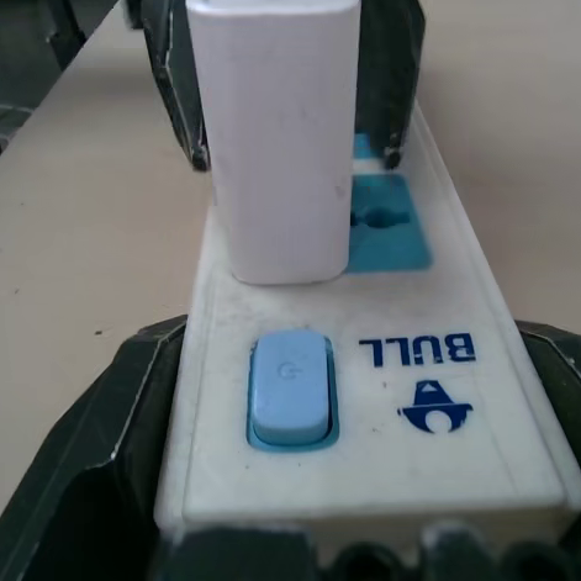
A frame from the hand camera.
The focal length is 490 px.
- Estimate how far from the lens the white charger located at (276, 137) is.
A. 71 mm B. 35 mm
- A.
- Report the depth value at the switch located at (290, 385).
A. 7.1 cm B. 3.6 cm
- A.
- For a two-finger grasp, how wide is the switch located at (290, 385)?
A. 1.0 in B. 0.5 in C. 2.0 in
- B.
